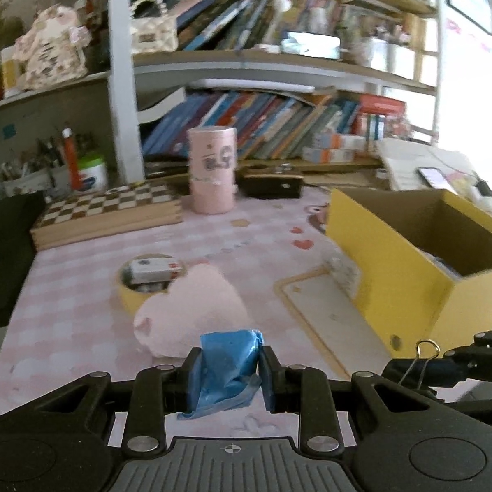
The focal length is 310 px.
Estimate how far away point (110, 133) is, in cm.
77.2
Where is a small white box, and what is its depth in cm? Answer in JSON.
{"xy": [155, 270], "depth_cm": 34.4}
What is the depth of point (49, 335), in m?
0.33
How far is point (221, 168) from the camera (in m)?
0.55
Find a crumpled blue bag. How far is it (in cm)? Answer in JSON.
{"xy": [229, 366], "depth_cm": 13.7}
